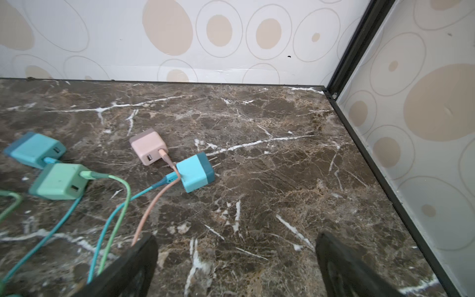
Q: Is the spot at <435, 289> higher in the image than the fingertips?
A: No.
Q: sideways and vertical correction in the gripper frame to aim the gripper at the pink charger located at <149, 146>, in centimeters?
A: Shift 13 cm left and 3 cm down.
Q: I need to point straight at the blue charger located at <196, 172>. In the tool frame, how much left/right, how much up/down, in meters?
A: The gripper should go 0.05 m left and 0.05 m down.
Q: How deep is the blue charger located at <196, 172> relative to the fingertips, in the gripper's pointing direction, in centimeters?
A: 13 cm along the approach axis.
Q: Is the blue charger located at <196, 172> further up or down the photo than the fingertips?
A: The blue charger located at <196, 172> is further up in the photo.
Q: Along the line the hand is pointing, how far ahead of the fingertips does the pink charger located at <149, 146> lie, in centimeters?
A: 17 cm in the pointing direction.
